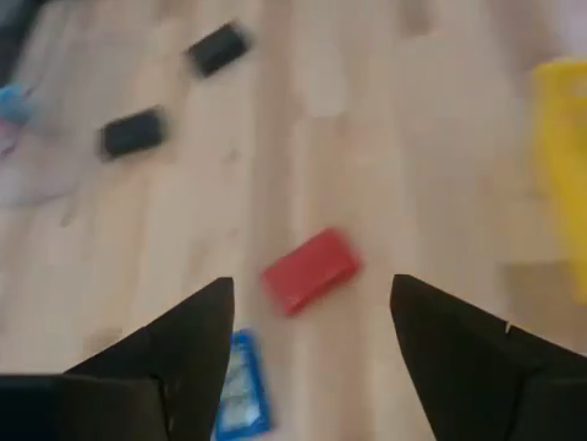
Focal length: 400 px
> Before the grasp: does the red block fit within a 2cm grip aperture?
no
> Tell me the actual length of the red block. I need it in centimetres.
6.6cm, roughly.
